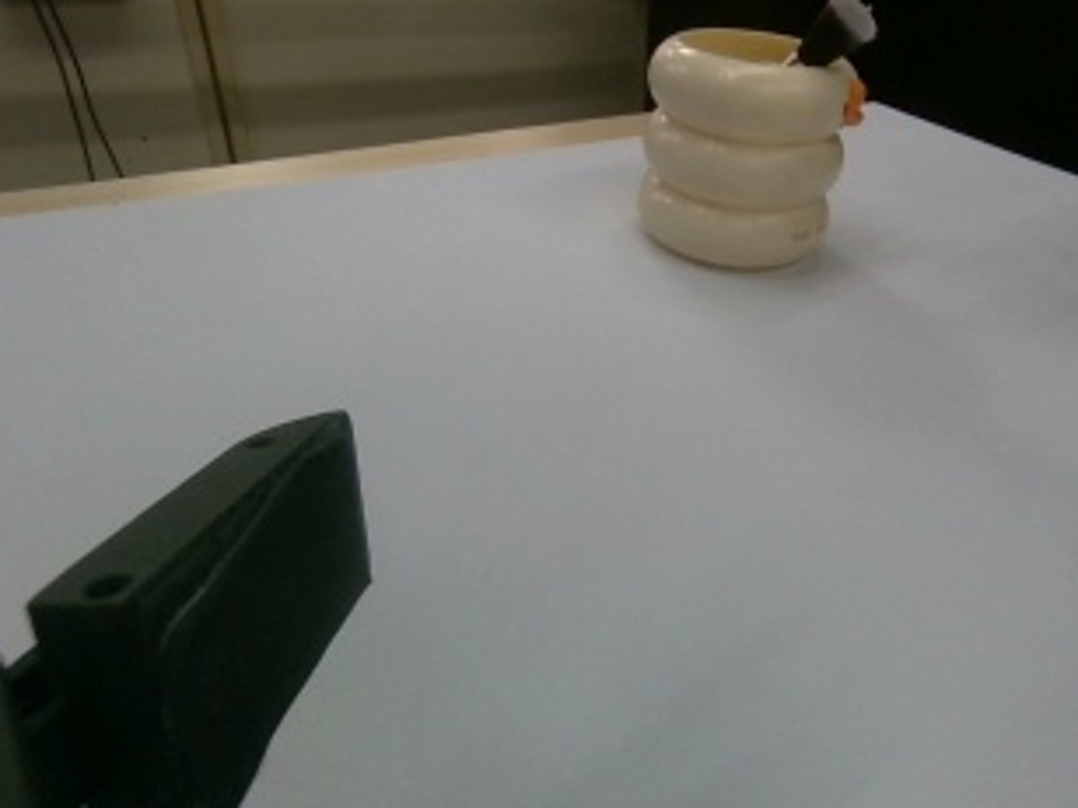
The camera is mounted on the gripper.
Input: Does the cup come in wider than 4.3 cm?
Output: Yes
Input: Would the cup need to be nudged right or left to be horizontally centred in the image?
Output: Left
